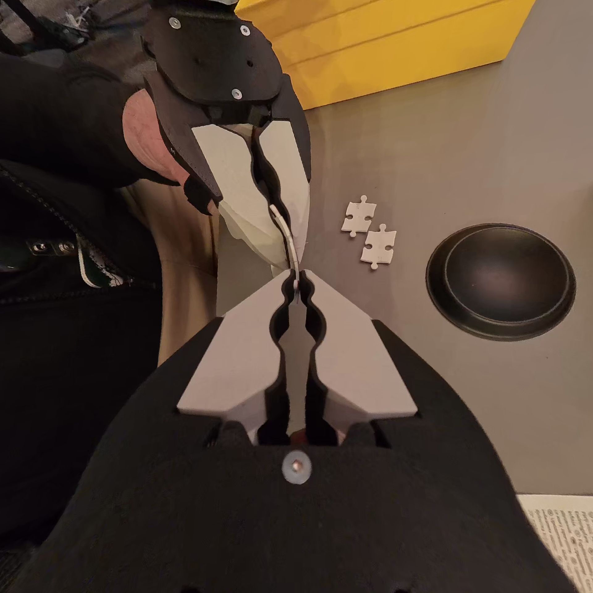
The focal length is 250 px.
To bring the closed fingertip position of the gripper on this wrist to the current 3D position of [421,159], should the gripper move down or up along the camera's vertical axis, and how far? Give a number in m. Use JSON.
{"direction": "up", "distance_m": 0.112}

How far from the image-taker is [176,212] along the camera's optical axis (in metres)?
0.310

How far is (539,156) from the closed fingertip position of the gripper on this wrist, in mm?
225

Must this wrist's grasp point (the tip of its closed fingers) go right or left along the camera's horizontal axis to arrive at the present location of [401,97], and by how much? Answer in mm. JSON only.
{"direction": "right", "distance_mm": 107}

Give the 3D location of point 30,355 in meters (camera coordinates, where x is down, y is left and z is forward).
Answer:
(0.037, 0.168, 0.157)

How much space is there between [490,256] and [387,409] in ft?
0.569

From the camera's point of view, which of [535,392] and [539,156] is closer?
[535,392]

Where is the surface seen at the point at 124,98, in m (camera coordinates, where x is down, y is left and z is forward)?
(-0.153, 0.134, 0.193)

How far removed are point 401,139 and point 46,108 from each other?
31.1cm

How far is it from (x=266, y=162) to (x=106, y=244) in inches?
6.34

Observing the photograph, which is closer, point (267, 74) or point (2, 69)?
point (267, 74)

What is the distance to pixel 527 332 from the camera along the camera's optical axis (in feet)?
0.547

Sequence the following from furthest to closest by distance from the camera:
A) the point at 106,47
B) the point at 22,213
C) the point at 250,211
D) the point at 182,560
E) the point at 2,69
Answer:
1. the point at 106,47
2. the point at 2,69
3. the point at 22,213
4. the point at 250,211
5. the point at 182,560

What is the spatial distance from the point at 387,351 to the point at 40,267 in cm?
22.9

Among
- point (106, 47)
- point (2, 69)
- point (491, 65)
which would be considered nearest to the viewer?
point (2, 69)

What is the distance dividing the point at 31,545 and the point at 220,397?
0.224 meters

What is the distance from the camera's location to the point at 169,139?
0.429 feet

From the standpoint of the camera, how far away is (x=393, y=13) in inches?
7.82

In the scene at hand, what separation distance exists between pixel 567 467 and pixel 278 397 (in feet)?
0.640

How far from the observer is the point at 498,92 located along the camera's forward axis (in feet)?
0.743

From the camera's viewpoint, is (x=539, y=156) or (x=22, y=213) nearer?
(x=22, y=213)

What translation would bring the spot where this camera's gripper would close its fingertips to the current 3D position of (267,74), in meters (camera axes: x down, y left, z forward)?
(-0.122, 0.018, 0.000)

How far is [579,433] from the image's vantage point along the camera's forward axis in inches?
5.92

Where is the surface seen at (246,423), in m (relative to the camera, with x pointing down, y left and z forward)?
(0.035, 0.014, 0.068)

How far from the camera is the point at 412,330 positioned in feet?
0.629

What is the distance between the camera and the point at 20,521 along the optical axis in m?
0.155

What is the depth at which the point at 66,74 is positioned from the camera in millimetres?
200
